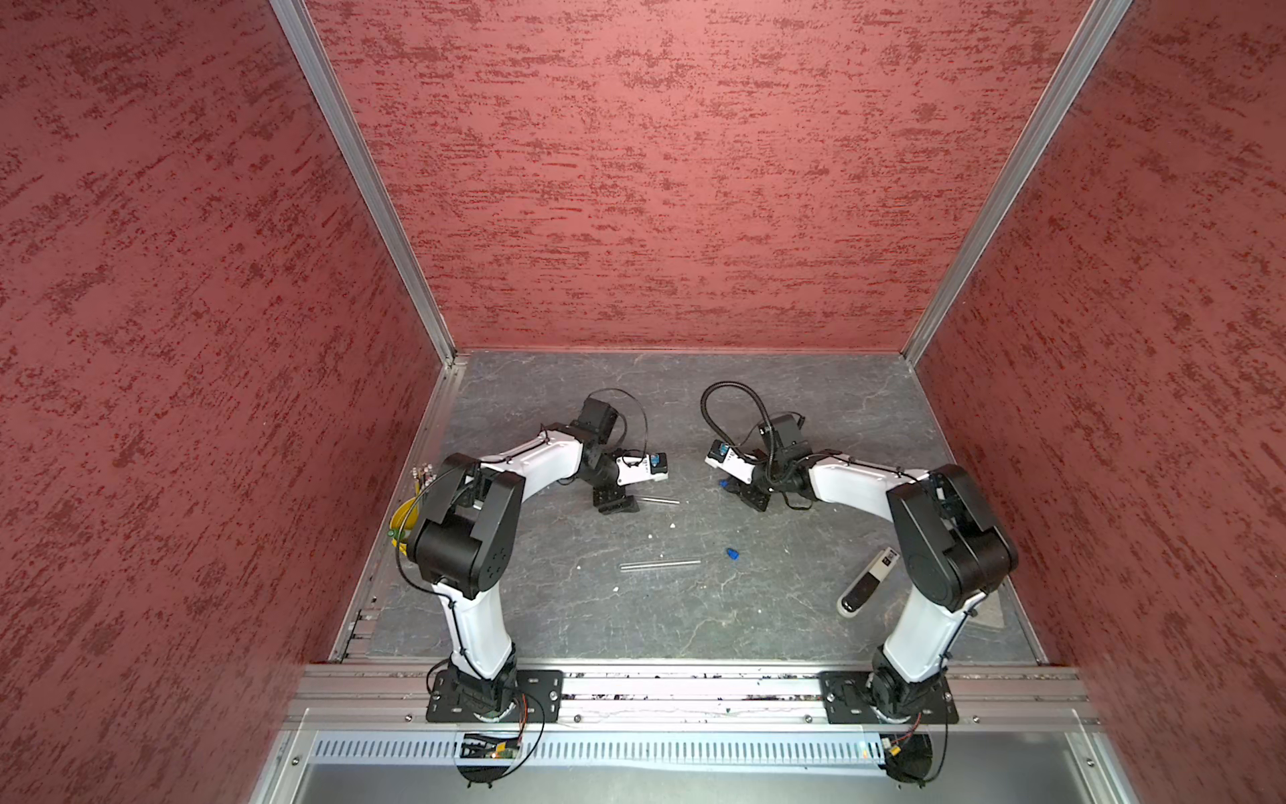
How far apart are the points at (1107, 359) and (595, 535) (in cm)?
88.1
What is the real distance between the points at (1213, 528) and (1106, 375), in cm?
23.8
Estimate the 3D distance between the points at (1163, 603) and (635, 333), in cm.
102.5
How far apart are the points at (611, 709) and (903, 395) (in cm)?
91.9
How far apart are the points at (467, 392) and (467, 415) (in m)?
0.070
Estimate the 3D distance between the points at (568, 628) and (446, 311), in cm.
78.8
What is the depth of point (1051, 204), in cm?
83.4
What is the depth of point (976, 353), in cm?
103.2
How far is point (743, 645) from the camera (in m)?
0.809
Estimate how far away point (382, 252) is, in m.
0.988
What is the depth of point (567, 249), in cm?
103.1
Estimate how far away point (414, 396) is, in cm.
111.5
